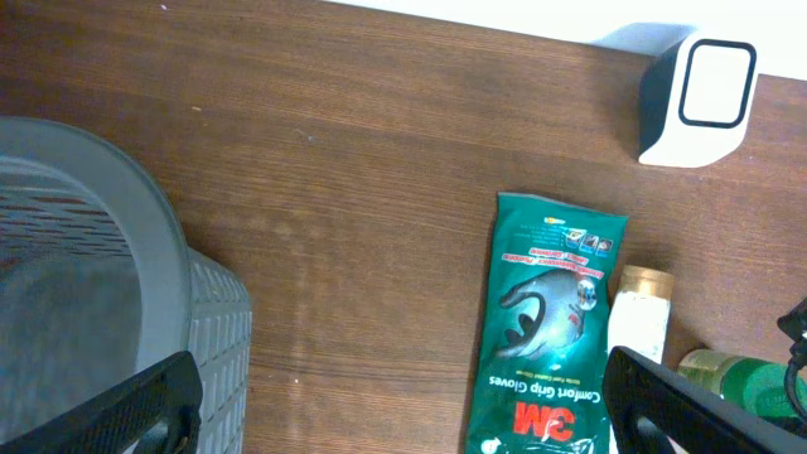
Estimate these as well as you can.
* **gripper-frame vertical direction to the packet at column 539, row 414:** Down.
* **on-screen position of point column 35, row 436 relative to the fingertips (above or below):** Below.
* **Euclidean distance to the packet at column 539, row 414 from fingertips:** 37 centimetres.
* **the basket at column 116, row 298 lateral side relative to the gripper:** Left.
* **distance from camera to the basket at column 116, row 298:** 40 centimetres.
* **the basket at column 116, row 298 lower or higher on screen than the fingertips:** Higher.
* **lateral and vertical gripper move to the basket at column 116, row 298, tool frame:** Left 28 centimetres / down 16 centimetres.
